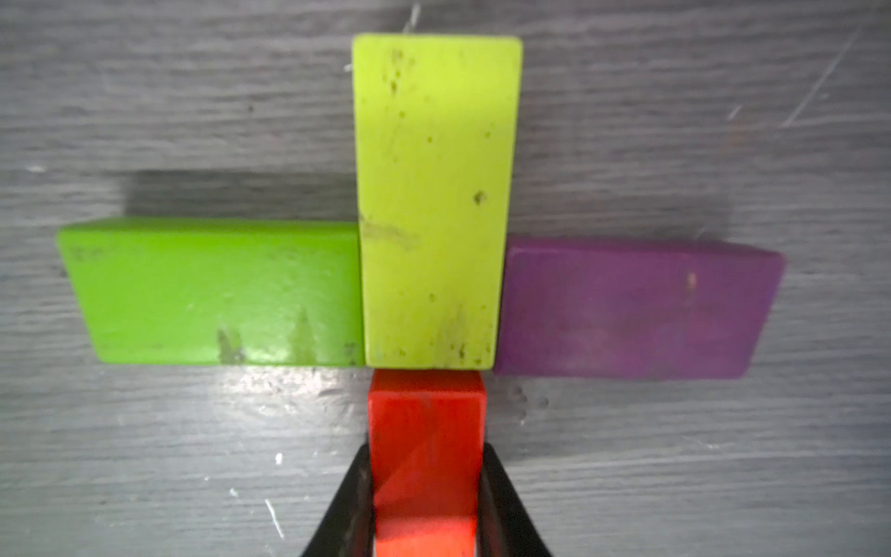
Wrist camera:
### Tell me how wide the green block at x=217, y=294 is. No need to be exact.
Approximately 1 inch.

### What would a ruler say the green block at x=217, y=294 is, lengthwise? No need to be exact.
It's 2 inches long.

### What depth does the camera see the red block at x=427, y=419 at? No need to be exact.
3 inches or so.

